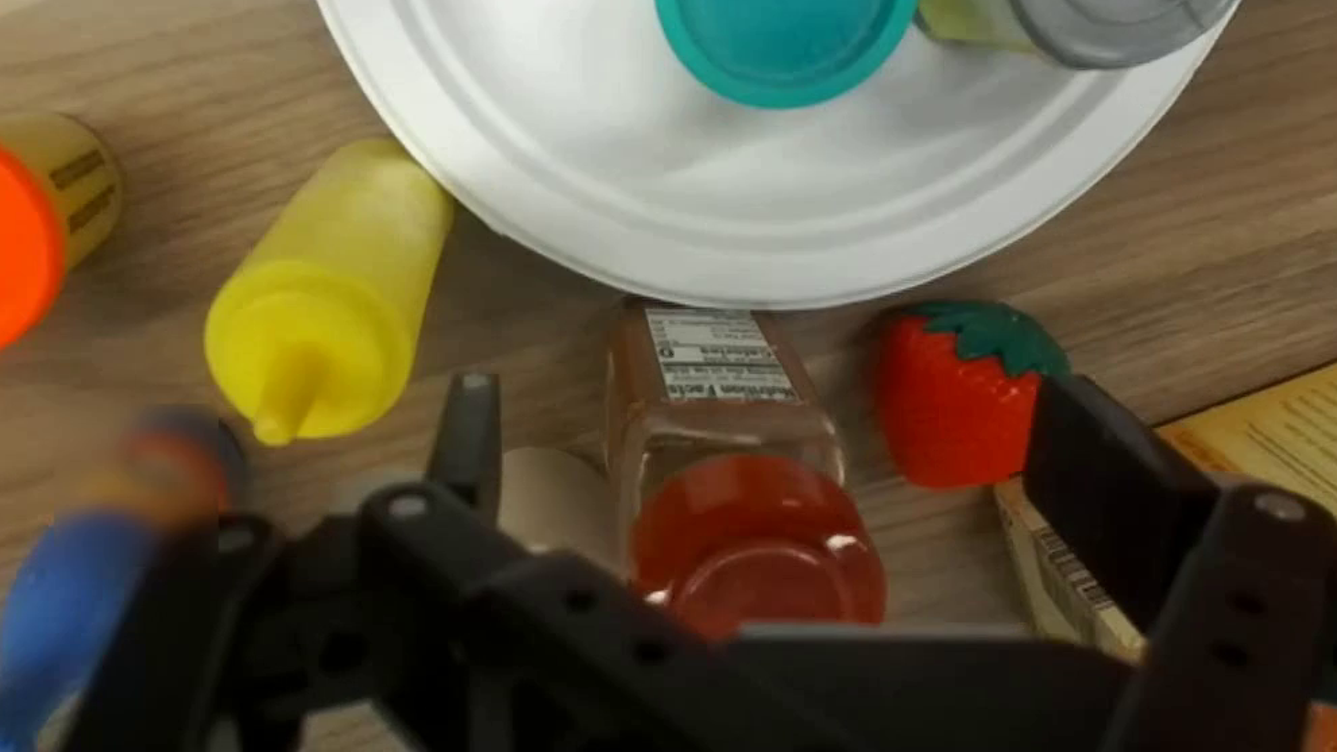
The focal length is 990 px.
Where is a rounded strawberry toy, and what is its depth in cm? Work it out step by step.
Location: (970, 355)
Edge pixels: (972, 301), (972, 484)
Size in the image = 484 - 301 = 183 px
Physical size: about 4.4 cm
Depth = focal length * physical size / size in the image = 990 * 4.4 / 183 = 23.8 cm
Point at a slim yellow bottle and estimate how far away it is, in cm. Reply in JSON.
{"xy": [323, 297], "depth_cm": 16.2}
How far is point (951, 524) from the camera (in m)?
0.288
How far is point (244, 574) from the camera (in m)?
0.101
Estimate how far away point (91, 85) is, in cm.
24.0
